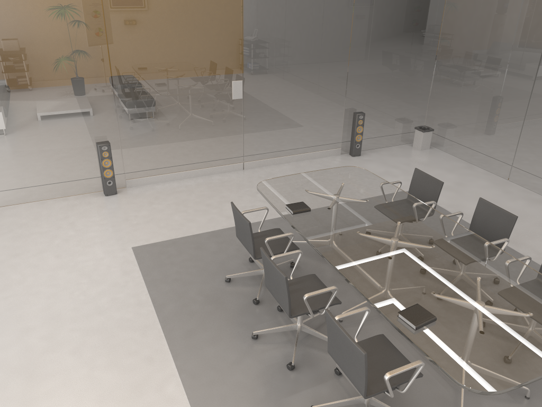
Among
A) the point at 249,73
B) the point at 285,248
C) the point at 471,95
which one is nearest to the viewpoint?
the point at 285,248

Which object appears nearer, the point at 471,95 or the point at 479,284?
the point at 479,284

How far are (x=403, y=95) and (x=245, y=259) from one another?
4478 mm

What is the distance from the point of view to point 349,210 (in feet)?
14.2

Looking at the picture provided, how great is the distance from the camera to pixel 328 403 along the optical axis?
3.15 metres

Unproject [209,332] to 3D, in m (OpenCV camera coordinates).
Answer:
(-0.50, 1.06, 3.88)

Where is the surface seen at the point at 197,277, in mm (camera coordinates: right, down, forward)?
(-710, 721, 4549)

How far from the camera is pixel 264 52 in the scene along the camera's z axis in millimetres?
6412

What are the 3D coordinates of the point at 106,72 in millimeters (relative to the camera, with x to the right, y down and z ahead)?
(-1992, -1583, 5670)

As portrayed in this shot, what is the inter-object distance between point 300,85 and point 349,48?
0.92 meters

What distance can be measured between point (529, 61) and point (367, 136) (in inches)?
99.1

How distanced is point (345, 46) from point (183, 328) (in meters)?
4.85

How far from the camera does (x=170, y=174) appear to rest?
258 inches

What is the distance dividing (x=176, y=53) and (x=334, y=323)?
434 centimetres

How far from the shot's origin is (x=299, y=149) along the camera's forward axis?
7.30 m

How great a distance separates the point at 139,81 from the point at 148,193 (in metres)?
1.43

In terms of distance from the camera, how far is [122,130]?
6.03m

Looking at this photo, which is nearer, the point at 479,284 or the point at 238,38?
the point at 479,284

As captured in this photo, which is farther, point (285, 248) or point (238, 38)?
point (238, 38)

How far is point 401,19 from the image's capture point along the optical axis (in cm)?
713

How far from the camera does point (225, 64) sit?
6.25m

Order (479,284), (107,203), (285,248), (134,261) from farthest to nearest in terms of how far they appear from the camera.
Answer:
1. (107,203)
2. (134,261)
3. (285,248)
4. (479,284)

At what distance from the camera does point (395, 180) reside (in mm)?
6784
